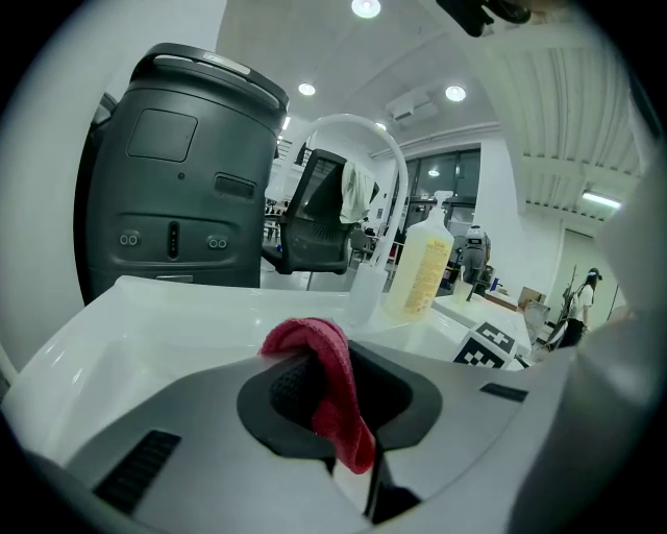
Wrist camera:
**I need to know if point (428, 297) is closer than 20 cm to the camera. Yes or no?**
no

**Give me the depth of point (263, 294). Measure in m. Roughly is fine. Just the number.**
0.27

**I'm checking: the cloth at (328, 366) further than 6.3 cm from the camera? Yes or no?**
yes

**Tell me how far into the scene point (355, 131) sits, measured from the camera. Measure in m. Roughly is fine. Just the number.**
4.98

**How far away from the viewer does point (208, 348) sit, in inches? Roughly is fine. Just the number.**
6

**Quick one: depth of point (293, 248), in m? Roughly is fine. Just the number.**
0.78

